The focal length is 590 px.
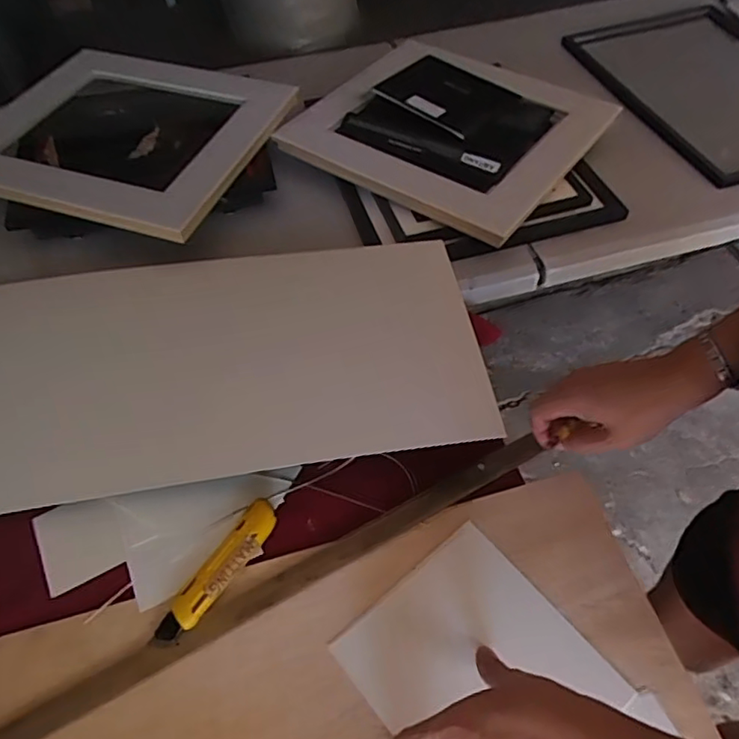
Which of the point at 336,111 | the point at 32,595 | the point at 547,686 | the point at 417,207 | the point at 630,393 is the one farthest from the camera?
the point at 336,111

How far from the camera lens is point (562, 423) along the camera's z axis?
0.529m

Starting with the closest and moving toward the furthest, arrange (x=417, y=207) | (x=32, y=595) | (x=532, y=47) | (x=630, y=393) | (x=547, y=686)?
(x=547, y=686) < (x=630, y=393) < (x=32, y=595) < (x=417, y=207) < (x=532, y=47)

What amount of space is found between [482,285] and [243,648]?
52.0 centimetres

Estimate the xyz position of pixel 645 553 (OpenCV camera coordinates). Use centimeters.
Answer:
(60.1, 40.0, 128.7)

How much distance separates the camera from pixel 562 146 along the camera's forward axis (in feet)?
2.922

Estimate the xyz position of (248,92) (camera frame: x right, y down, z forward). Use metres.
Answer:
(-0.192, -0.440, 0.937)

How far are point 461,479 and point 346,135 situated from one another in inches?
22.39

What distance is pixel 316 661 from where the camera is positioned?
0.510m

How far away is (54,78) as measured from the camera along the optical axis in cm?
101.0

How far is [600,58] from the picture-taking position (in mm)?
1189

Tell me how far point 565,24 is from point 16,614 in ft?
4.350

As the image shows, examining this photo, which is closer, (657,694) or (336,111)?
(657,694)

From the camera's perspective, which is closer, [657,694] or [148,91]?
[657,694]

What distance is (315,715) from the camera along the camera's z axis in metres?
0.490

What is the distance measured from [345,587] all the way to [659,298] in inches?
58.39

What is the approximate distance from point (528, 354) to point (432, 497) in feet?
3.817

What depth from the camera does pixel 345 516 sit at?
58.3 centimetres

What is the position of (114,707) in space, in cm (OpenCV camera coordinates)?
(-21.4, 28.4, 49.5)

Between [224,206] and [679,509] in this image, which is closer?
[224,206]

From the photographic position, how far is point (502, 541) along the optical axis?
1.852 ft

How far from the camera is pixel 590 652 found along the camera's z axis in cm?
50.6

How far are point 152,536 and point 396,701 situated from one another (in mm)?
272
